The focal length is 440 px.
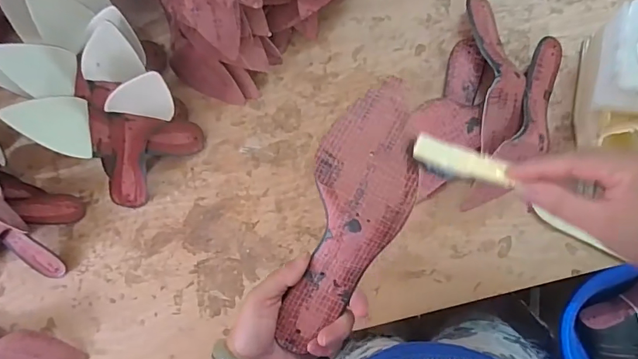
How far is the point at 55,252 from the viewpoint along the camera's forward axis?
0.761 m

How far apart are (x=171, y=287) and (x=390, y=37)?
532 mm

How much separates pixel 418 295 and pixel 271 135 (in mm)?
340

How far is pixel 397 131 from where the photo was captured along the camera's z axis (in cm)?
35.7

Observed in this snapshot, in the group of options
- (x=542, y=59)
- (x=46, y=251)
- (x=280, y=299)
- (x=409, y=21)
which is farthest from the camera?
(x=46, y=251)

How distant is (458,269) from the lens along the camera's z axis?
61.9 centimetres

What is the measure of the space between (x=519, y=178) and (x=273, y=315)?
0.230 meters

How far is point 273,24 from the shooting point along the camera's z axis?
0.694 m

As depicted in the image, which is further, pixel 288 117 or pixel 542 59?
pixel 288 117

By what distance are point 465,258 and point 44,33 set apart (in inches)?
27.70

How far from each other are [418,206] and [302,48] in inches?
12.52

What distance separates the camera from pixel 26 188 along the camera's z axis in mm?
778

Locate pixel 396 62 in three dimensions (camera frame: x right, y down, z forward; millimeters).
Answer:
(123, -179, 686)

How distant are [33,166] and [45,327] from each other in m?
0.278

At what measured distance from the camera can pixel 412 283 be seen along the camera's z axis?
635 millimetres

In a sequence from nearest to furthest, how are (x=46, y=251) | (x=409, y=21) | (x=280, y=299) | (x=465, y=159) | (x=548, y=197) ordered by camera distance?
(x=548, y=197)
(x=465, y=159)
(x=280, y=299)
(x=409, y=21)
(x=46, y=251)

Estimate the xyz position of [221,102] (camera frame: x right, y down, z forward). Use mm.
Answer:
(-156, -124, 742)

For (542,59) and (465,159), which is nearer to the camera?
(465,159)

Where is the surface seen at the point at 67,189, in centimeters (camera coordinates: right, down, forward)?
(-43.4, 2.0, 79.4)

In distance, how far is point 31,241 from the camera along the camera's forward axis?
752mm

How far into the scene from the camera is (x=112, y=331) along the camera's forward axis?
28.89 inches

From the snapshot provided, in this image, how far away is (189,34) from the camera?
68.4cm

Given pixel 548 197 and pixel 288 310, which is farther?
pixel 288 310
